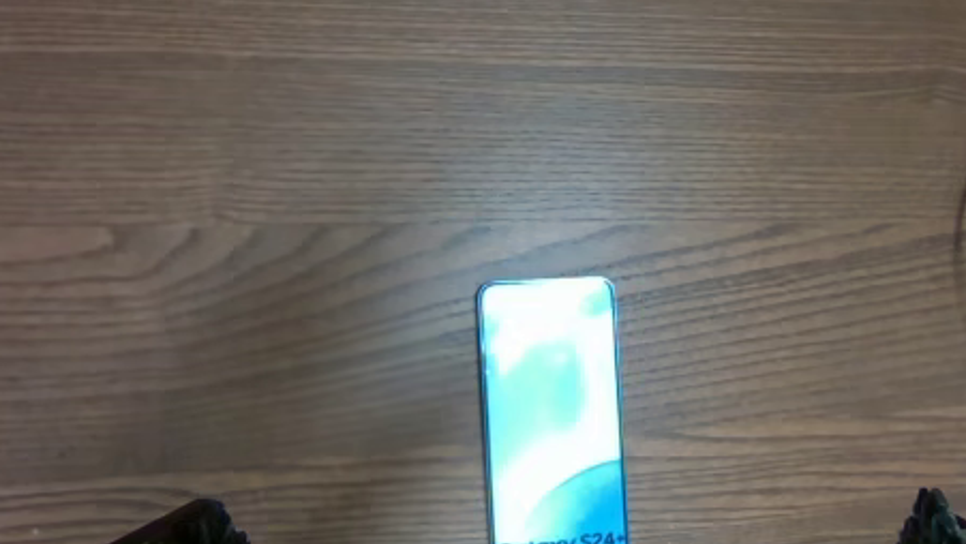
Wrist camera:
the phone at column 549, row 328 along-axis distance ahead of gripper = 261 millimetres.
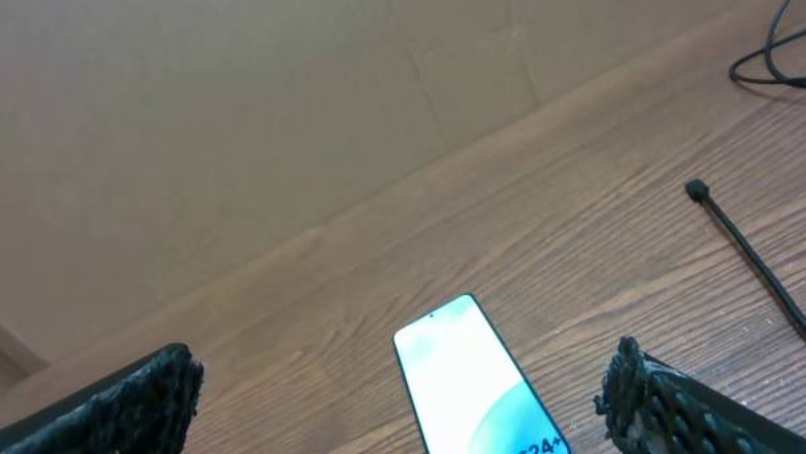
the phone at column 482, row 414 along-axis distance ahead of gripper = 112 millimetres.
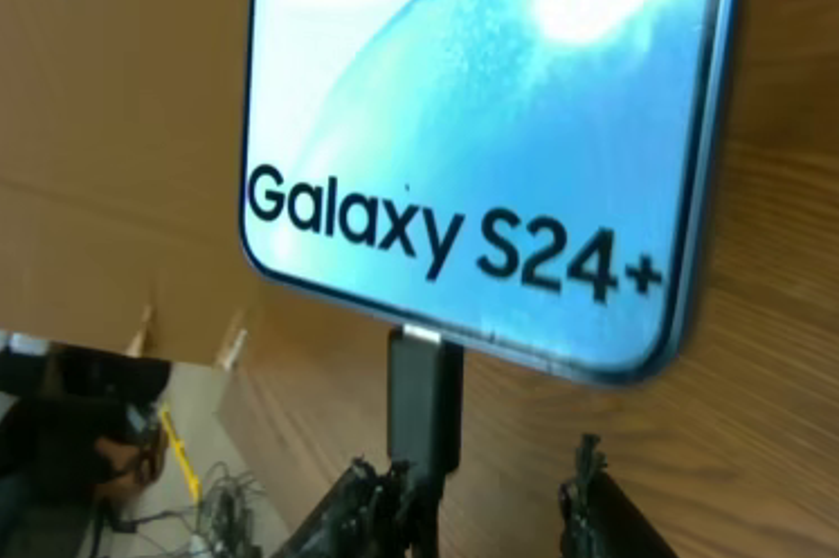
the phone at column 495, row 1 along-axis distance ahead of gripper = 20 millimetres.
